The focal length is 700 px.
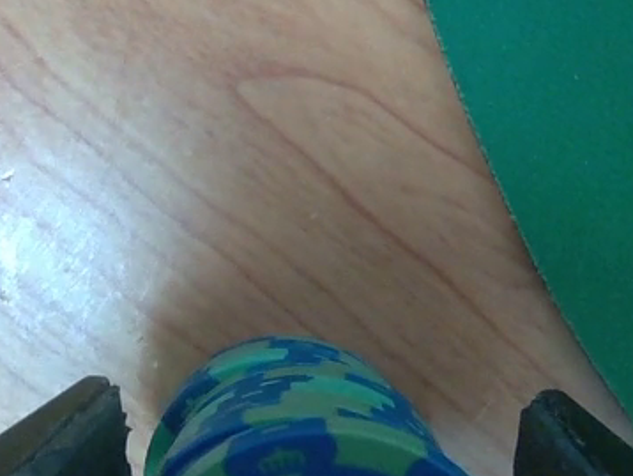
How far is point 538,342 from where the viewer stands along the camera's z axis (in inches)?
4.16

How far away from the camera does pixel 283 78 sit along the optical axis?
98 millimetres

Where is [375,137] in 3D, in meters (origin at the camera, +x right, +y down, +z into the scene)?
(0.009, -0.015, 0.099)

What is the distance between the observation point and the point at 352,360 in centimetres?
10.2

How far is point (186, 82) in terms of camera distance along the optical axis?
9.8 cm

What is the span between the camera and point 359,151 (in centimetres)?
10.0

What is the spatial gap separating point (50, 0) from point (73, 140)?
0.79 inches

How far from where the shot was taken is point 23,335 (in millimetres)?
107

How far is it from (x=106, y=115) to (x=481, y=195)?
0.056 meters

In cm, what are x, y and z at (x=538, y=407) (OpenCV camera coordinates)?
(2.8, 2.1, 9.0)

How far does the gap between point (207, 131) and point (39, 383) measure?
0.047 meters

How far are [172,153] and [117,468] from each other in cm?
4.4

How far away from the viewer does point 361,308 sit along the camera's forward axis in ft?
0.345

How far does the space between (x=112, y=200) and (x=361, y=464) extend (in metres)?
0.054

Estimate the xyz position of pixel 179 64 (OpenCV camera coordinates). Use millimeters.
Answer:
(-20, -25, 98)

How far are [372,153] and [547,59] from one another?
0.091 feet

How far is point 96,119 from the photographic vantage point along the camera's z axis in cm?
10.0

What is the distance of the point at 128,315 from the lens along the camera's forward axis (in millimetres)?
106
